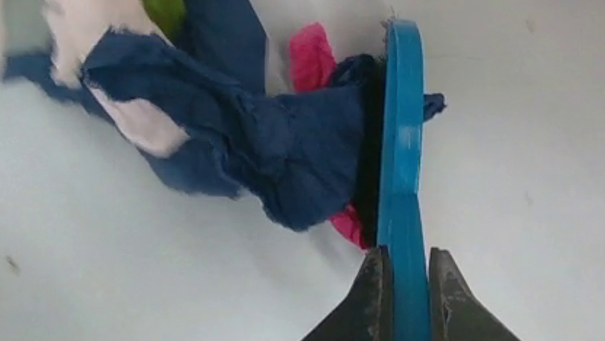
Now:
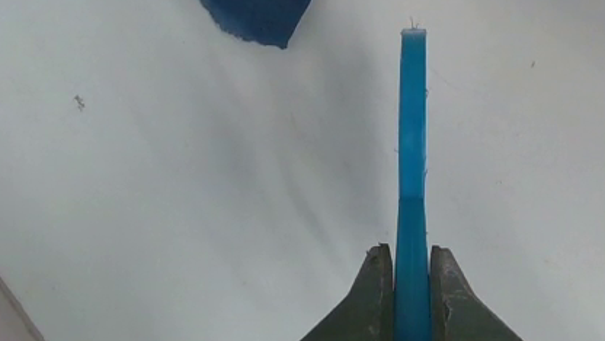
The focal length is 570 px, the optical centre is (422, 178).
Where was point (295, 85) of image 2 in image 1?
[258, 235]
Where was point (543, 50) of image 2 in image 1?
[536, 184]
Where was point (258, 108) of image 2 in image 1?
[217, 262]
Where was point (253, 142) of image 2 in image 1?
[216, 298]
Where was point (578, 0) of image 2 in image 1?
[572, 128]
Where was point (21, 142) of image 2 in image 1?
out of view
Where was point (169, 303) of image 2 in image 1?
out of view
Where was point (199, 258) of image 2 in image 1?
out of view
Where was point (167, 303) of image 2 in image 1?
out of view
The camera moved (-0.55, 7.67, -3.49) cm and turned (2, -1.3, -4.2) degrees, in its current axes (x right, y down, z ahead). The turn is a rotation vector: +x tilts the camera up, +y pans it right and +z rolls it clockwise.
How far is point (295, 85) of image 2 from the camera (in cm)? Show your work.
Same point in image 1: (258, 235)
Lens distortion: small
Corrected for the turn = (258, 235) rotated by (-2, 1.3, 4.2) degrees = (267, 243)
Disparity in y = 243 - 85 = 158 px
Pixels from centre = 243 - 178 = 65 px
Depth = (focal length · move down - pixels from centre · move ahead) / disparity = (570 · 7.67 - 65 · (-3.49)) / 158 = (4371.9 - (-226.85)) / 158 = 4598.75 / 158 = 29.1 cm
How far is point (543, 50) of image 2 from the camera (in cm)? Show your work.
Same point in image 1: (536, 184)
Lens distortion: small
Corrected for the turn = (536, 184) rotated by (-2, 1.3, 4.2) degrees = (548, 213)
Disparity in y = 213 - 50 = 163 px
Pixels from centre = 213 - 178 = 35 px
Depth = (focal length · move down - pixels from centre · move ahead) / disparity = (570 · 7.67 - 35 · (-3.49)) / 163 = (4371.9 - (-122.15)) / 163 = 4494.05 / 163 = 27.6 cm
